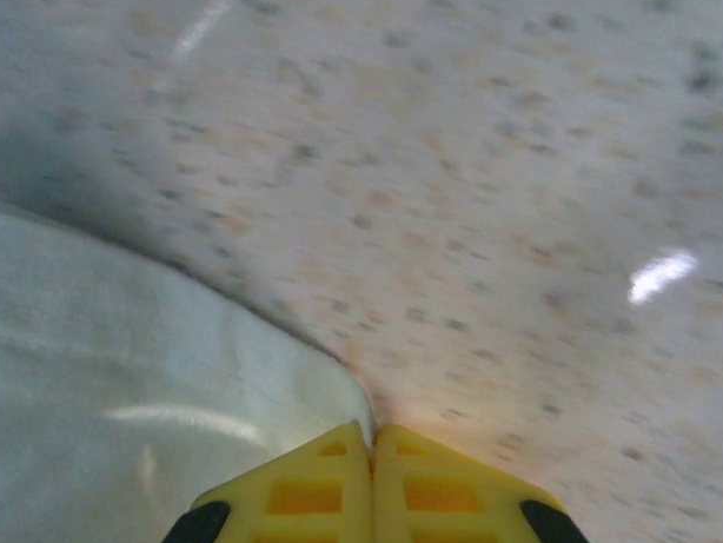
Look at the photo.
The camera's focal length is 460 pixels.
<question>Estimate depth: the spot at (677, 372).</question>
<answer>The camera is 8cm from the spot at (677, 372).</answer>
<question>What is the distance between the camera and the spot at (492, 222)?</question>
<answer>It's 7cm away.</answer>
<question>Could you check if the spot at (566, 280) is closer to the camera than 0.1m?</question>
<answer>yes</answer>
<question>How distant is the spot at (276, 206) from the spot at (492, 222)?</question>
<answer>Estimated: 4cm.</answer>
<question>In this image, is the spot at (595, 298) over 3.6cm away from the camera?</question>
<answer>yes</answer>
